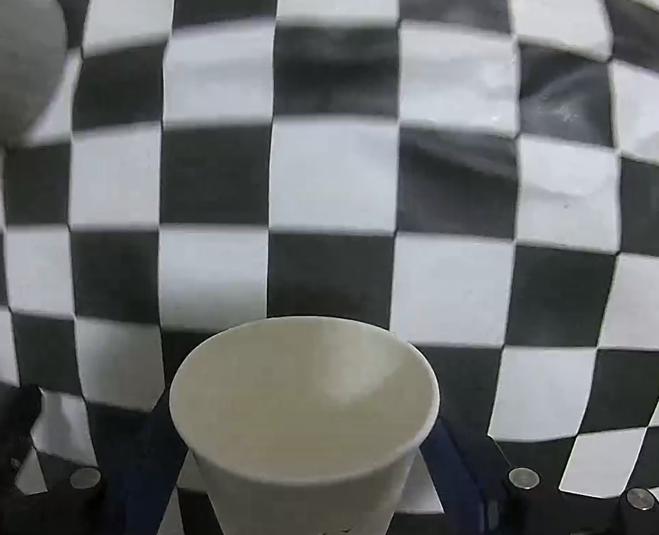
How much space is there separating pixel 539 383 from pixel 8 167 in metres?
0.283

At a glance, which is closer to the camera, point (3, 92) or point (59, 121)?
point (3, 92)

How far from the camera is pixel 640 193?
158mm

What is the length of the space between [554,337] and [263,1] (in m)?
0.194

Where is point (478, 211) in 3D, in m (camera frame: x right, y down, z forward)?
(0.060, -0.023, 0.164)

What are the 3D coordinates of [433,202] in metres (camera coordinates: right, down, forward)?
(0.042, -0.026, 0.165)

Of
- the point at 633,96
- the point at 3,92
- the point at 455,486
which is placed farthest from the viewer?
the point at 633,96

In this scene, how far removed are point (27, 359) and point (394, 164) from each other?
8.27 inches

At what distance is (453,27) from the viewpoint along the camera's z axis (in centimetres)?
15.5

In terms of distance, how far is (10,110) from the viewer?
13.3cm

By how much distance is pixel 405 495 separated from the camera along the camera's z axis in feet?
0.597

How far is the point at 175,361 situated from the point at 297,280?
0.221 ft

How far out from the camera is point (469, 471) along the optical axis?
8.6 cm

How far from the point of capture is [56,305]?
0.180m

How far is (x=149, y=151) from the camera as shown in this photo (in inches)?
6.64

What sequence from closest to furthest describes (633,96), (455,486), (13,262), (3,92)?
(455,486) → (3,92) → (633,96) → (13,262)

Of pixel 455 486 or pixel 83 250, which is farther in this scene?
pixel 83 250

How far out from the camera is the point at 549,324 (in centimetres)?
16.8

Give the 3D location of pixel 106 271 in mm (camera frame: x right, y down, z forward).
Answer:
(-102, 1, 176)

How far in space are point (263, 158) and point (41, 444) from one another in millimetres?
202

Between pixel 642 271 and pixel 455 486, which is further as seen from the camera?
pixel 642 271

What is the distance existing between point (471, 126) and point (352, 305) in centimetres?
8.8

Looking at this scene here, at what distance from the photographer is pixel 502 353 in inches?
6.74
